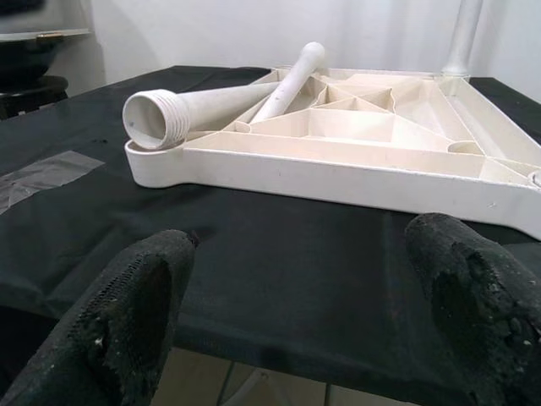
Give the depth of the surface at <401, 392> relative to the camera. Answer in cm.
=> Roughly 15.2 cm.
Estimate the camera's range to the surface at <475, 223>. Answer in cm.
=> Roughly 23.8 cm.
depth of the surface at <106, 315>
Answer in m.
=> Roughly 0.061 m.
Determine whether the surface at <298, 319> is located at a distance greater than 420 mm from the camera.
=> No.
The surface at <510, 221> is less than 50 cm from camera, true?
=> Yes.
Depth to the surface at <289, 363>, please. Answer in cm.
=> Roughly 16.5 cm.
